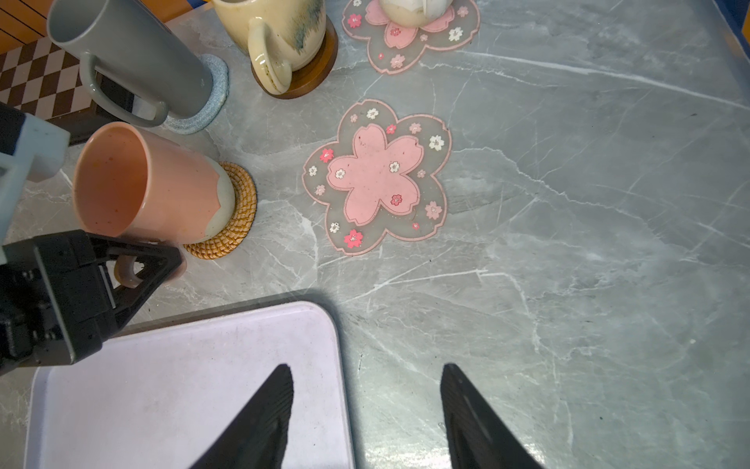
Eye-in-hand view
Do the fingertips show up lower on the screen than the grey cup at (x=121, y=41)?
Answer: Yes.
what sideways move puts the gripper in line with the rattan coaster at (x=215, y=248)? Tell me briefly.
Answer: Should be 17.0 cm left.
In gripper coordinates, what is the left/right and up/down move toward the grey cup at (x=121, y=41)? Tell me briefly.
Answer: Move 23.1 cm left and 12.4 cm up.
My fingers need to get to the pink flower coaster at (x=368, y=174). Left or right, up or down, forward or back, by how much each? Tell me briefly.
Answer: Move 0.1 cm left, 1.4 cm up and 20.0 cm forward.
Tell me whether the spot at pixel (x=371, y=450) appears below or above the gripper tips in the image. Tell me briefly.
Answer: In the image, the spot at pixel (x=371, y=450) is below the gripper tips.
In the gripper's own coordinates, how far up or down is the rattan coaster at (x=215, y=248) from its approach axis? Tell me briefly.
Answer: Move 5.9 cm down.
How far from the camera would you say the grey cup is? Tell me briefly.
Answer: 24.4 cm or so.
